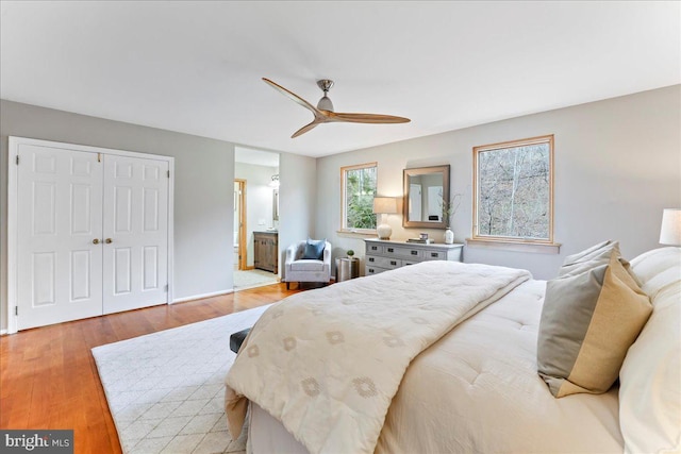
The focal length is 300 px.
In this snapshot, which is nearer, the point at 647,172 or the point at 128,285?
the point at 647,172

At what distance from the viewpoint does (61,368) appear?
2482mm

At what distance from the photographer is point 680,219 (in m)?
2.22

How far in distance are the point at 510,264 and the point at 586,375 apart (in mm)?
3023

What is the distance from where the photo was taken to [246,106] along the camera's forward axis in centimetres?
326

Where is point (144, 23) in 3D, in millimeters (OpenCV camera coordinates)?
(-1228, -1271, 1892)

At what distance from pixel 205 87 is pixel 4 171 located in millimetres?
2393

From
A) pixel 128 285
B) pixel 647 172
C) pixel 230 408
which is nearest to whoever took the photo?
pixel 230 408

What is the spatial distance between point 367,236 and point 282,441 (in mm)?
4142

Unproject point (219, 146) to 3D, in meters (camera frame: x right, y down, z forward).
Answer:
(-1.89, -1.27, 4.74)

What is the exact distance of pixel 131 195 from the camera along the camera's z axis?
3938 mm

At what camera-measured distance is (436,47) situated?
6.94 feet

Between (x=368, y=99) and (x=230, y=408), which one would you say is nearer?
(x=230, y=408)

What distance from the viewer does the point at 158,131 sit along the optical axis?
413 centimetres

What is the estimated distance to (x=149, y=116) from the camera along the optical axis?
362cm

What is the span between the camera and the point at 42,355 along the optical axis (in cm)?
271

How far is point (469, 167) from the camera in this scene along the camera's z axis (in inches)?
155

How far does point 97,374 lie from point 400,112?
3.71m

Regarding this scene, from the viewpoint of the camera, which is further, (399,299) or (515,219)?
(515,219)

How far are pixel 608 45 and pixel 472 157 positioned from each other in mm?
1889

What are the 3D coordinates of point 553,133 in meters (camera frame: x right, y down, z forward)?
(2.32, -1.02, 3.29)

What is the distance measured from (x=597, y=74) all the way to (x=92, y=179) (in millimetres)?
5278

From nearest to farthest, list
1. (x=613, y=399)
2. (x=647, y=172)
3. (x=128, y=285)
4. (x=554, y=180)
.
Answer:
(x=613, y=399) < (x=647, y=172) < (x=554, y=180) < (x=128, y=285)
